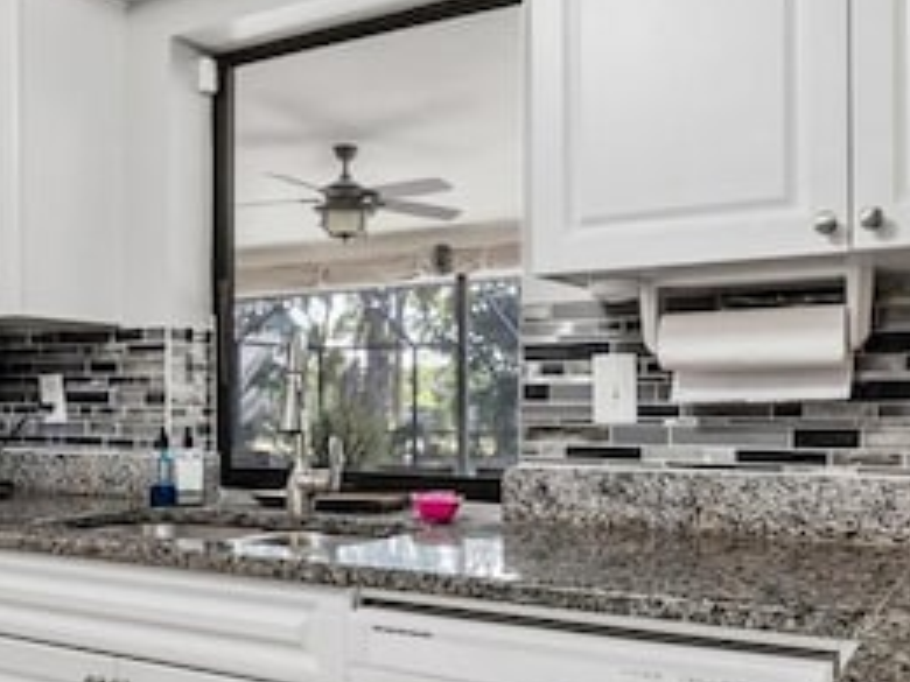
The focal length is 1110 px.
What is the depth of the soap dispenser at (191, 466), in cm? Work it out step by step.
Endpoints: (190, 425), (191, 506)
True size ~ 19.3 cm
Apparent size = sqrt((191 - 190)**2 + (506 - 425)**2) = 81 px
Depth = focal length * true size / apparent size = 1110 * 19.3 / 81 = 264.5 cm
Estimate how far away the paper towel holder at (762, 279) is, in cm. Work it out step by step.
Endpoints: (639, 302), (873, 302)
True size ~ 36.3 cm
Apparent size = 873 - 639 = 234 px
Depth = focal length * true size / apparent size = 1110 * 36.3 / 234 = 172.2 cm
